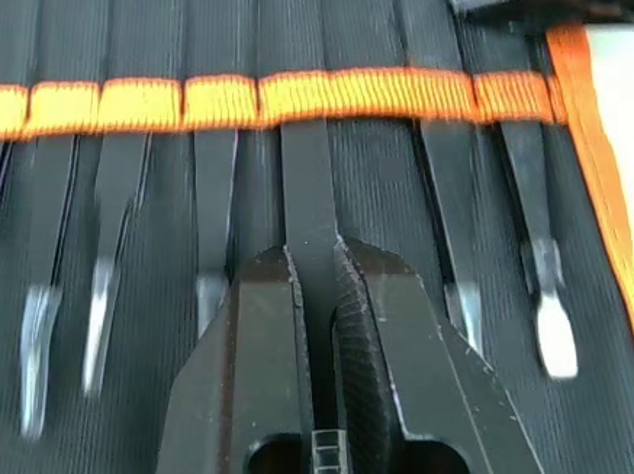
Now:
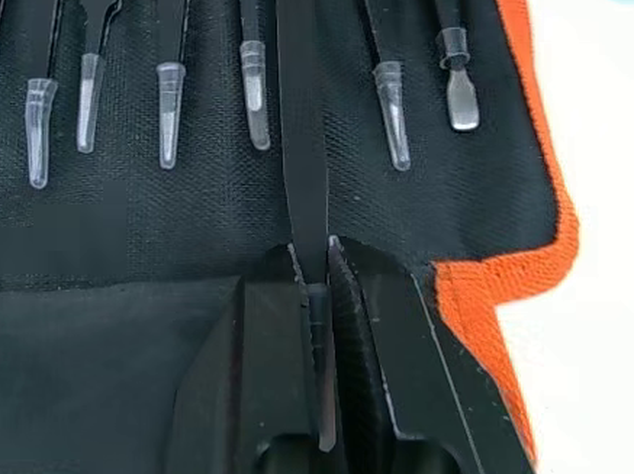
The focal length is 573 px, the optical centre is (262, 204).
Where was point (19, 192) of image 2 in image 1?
[7, 444]
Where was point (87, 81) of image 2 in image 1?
[99, 297]
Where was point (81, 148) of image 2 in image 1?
[87, 388]
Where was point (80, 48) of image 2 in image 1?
[93, 253]
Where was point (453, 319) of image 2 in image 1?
out of view
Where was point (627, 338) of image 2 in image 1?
out of view
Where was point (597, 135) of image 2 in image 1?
out of view
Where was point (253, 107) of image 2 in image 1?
hidden
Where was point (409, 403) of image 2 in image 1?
on the gripper
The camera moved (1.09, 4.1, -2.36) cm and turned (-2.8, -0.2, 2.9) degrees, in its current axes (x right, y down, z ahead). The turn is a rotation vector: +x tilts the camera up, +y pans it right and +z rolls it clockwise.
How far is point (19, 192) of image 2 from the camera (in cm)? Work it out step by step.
Same point in image 1: (7, 444)
Lens distortion: small
With the camera's turn undone = (7, 444) rotated by (2.8, 0.2, -2.9) degrees = (26, 424)
Disparity in y = 424 − 192 = 232 px
Pixels from centre = 424 − 204 = 220 px
Depth = (focal length × move down − pixels from centre × move ahead) / disparity = (573 × 4.1 − 220 × (-2.36)) / 232 = (2349.3 − (-519.2)) / 232 = 2868.5 / 232 = 12.4 cm
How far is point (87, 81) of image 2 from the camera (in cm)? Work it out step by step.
Same point in image 1: (99, 297)
Lens distortion: small
With the camera's turn undone = (99, 297) rotated by (2.8, 0.2, -2.9) degrees = (106, 276)
Disparity in y = 276 − 81 = 195 px
Pixels from centre = 276 − 204 = 72 px
Depth = (focal length × move down − pixels from centre × move ahead) / disparity = (573 × 4.1 − 72 × (-2.36)) / 195 = (2349.3 − (-169.92)) / 195 = 2519.22 / 195 = 12.9 cm
